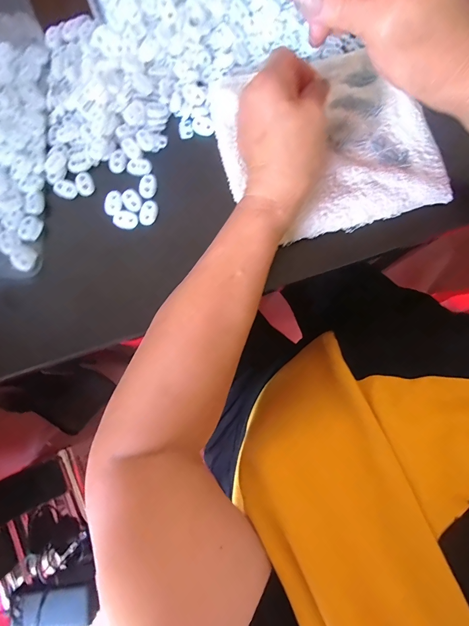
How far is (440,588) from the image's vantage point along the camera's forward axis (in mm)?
125

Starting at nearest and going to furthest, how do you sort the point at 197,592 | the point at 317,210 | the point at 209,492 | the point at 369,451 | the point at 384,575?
the point at 384,575 → the point at 197,592 → the point at 369,451 → the point at 209,492 → the point at 317,210

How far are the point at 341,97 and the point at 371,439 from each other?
1.017ft

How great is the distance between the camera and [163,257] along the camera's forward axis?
0.30m

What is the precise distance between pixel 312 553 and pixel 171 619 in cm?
7.3

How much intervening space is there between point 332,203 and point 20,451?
117.9 centimetres

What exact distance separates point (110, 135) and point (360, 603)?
38.2 centimetres

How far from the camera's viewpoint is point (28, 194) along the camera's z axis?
298 mm

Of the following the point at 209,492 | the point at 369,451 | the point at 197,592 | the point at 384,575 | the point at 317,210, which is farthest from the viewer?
the point at 317,210

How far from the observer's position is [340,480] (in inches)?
7.14

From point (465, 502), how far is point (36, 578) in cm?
76.2

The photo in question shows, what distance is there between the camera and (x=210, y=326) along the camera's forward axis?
23.0 cm

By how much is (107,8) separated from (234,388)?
43.8cm

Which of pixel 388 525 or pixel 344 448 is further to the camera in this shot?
pixel 344 448

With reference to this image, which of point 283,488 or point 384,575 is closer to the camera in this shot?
point 384,575

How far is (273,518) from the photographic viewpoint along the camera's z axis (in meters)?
0.18

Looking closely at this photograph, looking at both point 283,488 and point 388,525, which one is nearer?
point 388,525

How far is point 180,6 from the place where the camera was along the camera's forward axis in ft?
1.01

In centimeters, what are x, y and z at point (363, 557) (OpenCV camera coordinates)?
(5.8, 11.0, 14.3)

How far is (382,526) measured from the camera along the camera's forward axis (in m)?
0.15

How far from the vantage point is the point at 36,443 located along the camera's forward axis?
3.338 feet

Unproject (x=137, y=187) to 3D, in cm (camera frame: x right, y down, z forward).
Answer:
(-9.3, -12.1, 30.4)

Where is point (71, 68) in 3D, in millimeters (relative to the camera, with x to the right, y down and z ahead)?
(-164, -246, 318)
